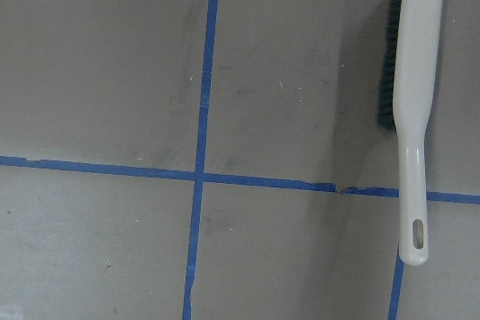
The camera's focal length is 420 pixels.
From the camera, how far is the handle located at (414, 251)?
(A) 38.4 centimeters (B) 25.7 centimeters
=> (A) 38.4 centimeters
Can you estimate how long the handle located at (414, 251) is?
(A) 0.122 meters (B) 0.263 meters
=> (A) 0.122 meters
